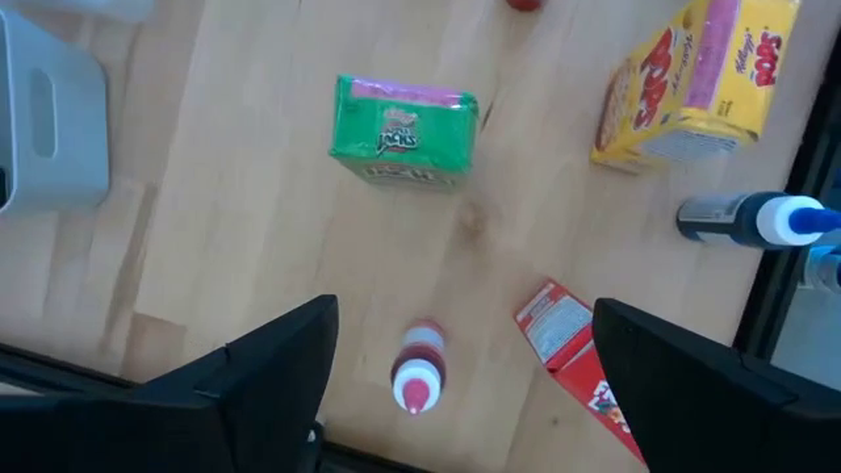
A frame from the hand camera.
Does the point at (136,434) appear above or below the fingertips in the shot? below
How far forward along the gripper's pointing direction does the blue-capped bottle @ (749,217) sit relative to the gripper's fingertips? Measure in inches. 5.5 in
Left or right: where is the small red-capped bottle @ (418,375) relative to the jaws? left
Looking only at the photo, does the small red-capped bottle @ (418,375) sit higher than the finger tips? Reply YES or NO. NO
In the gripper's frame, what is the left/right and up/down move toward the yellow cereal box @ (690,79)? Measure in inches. right 4.6 in / up 2.3 in
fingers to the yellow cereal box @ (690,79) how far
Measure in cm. 17.9 cm
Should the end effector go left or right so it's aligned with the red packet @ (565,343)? right
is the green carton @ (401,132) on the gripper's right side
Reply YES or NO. NO
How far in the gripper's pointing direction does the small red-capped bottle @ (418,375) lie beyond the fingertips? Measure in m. 0.106 m
